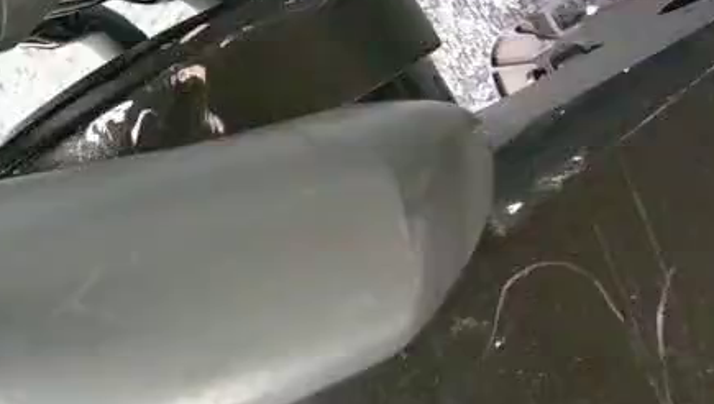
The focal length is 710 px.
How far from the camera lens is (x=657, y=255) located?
0.129 meters

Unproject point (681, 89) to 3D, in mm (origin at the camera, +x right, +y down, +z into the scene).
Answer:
(58, -20, 139)

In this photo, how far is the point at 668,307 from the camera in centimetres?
12.8

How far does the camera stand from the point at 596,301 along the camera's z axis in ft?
0.397

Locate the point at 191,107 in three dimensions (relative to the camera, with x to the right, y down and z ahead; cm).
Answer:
(-2.4, -1.4, 9.9)

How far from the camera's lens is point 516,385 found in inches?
4.40

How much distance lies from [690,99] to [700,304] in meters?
0.037

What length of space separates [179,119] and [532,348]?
2.52 inches

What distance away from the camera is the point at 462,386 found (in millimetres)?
108

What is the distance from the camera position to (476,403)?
109mm

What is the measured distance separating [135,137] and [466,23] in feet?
2.221

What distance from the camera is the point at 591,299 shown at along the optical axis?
121 mm

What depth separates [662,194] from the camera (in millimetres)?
131

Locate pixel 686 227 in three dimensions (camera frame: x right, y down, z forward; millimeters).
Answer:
(56, 4, 133)

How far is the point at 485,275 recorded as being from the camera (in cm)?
11.2
